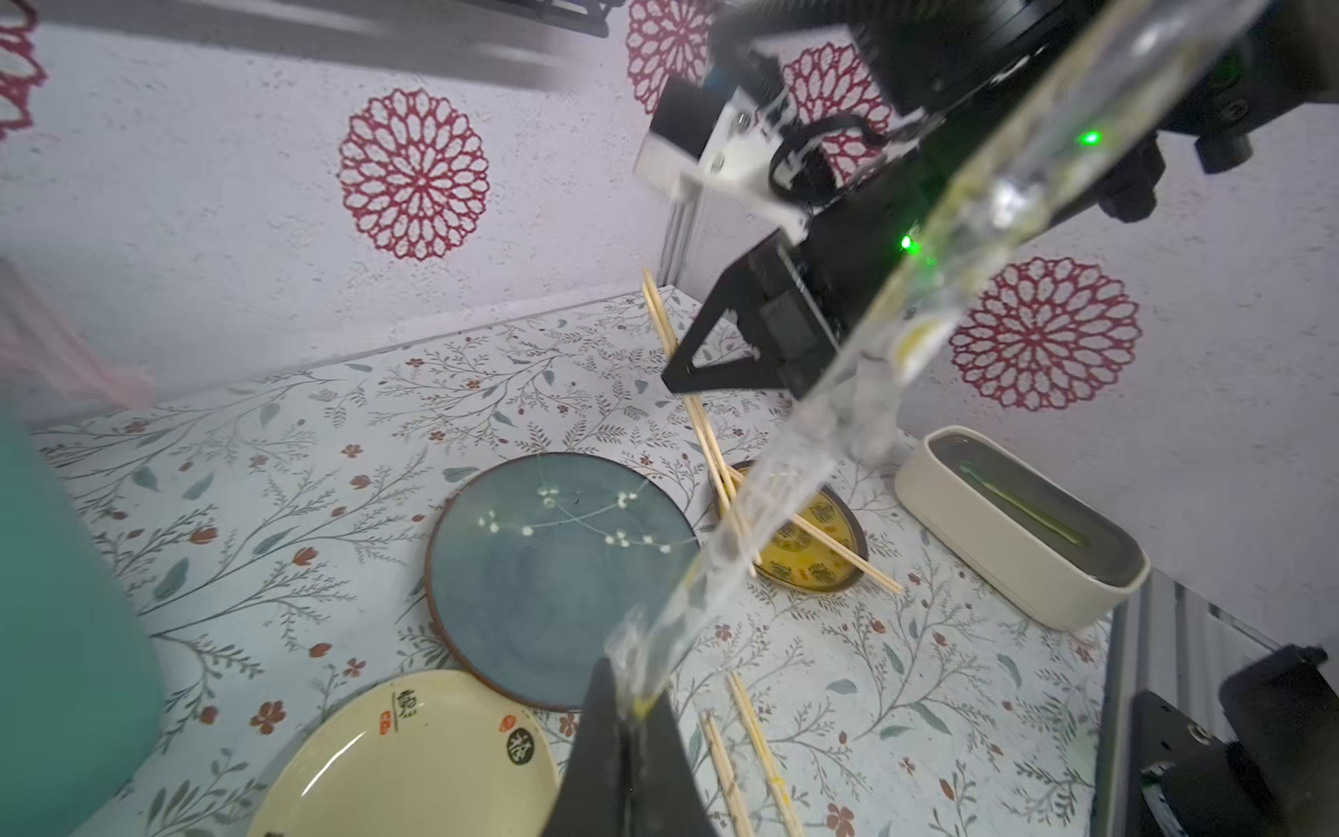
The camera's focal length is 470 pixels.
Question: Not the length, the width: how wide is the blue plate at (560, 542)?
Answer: 205 millimeters

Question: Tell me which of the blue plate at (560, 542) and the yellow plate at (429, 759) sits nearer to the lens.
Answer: the yellow plate

